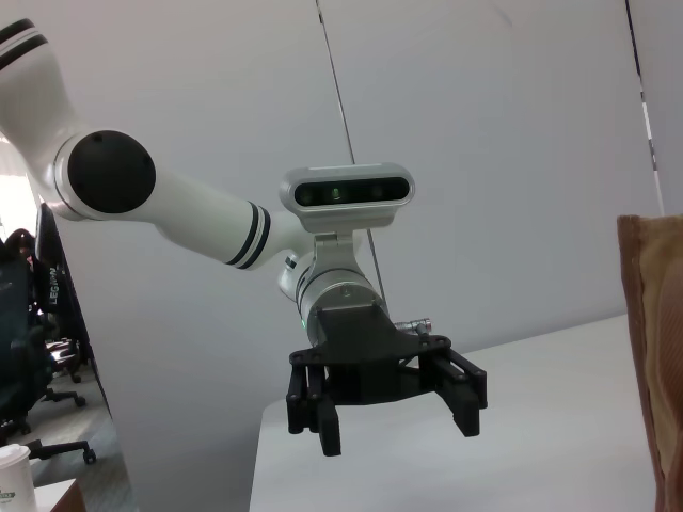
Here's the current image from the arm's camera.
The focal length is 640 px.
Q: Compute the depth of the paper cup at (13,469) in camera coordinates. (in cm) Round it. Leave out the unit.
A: 92
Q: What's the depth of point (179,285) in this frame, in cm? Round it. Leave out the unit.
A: 85
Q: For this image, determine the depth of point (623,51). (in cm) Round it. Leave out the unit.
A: 89
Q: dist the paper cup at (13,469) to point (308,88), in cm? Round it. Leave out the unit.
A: 67
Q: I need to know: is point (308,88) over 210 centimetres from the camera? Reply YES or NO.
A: NO
